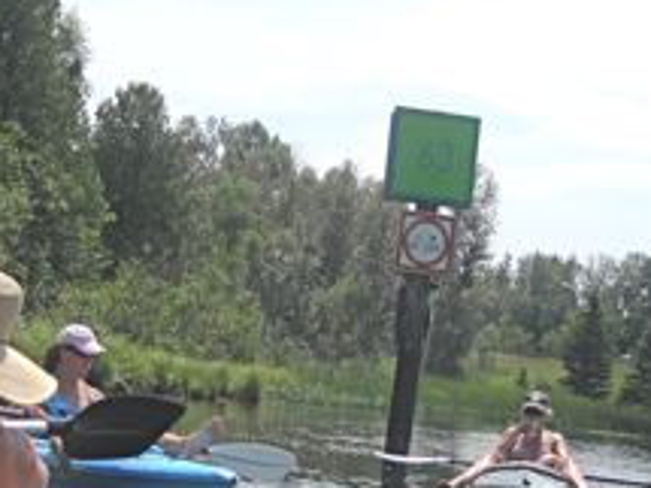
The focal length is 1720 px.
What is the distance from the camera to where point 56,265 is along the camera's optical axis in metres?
50.0

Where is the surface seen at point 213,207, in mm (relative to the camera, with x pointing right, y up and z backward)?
(-4982, 1603, -76203)

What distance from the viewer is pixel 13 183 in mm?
41195

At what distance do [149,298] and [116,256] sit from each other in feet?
65.0

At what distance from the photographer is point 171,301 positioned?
156 ft

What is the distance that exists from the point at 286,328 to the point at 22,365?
6795cm

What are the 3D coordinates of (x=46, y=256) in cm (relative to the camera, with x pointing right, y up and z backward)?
(-770, -34, -4718)

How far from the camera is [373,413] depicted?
48950mm

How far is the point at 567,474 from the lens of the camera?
18.3m

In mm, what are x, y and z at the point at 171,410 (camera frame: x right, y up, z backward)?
(-948, -1023, -10475)

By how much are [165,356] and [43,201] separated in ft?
32.6

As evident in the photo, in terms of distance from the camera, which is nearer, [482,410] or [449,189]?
[449,189]

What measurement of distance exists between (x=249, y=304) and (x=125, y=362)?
801 inches

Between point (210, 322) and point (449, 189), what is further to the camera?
point (210, 322)

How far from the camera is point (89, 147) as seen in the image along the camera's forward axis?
200ft

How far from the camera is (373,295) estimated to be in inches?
2972

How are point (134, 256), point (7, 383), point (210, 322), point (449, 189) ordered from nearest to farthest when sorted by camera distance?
point (7, 383) < point (449, 189) < point (210, 322) < point (134, 256)

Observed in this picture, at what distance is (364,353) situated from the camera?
246ft

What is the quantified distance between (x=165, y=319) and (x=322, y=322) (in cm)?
2831

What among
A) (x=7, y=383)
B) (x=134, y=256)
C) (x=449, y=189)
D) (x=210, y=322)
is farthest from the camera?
(x=134, y=256)

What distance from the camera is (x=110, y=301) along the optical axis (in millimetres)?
44329

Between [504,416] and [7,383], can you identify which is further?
[504,416]

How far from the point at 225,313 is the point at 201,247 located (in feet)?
52.7
